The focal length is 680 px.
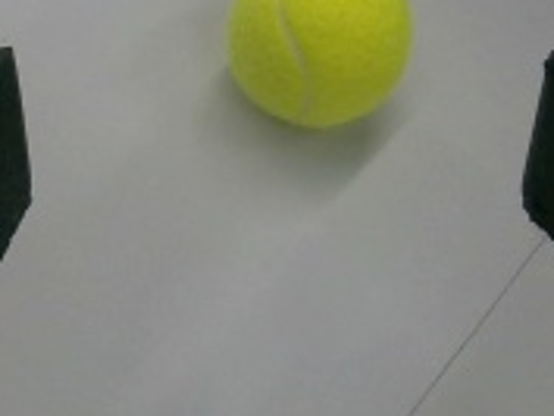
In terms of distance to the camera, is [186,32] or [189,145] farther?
[186,32]

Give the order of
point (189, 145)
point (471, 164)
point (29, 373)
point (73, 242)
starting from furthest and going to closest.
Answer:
point (471, 164) > point (189, 145) > point (73, 242) > point (29, 373)

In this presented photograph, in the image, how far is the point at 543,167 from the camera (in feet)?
0.34

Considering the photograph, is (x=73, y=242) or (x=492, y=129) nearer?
(x=73, y=242)

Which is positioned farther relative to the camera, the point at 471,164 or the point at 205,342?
the point at 471,164

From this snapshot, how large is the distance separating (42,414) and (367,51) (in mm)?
148

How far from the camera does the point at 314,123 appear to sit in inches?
9.45

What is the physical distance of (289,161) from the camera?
255 millimetres

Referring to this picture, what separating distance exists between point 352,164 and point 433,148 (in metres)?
0.04

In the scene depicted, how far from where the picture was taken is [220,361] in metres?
0.21

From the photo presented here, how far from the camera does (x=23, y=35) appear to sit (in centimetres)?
25.7

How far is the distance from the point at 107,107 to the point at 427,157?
125mm

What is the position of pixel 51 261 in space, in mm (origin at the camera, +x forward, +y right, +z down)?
(217, -73, 17)

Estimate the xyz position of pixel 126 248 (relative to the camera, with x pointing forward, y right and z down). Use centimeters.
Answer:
(22.5, -5.0, 1.3)

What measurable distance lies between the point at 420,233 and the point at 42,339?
13.5 centimetres

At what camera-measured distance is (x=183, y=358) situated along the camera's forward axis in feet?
0.70

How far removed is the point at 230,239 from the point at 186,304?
0.03 metres

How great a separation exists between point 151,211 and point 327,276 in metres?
0.06

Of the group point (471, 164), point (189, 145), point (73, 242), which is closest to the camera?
point (73, 242)

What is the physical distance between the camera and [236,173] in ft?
0.81

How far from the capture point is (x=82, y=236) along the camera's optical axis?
0.22m

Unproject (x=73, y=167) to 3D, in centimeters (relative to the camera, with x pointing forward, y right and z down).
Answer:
(23.5, -7.2, -1.4)

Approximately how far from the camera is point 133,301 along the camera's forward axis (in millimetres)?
217
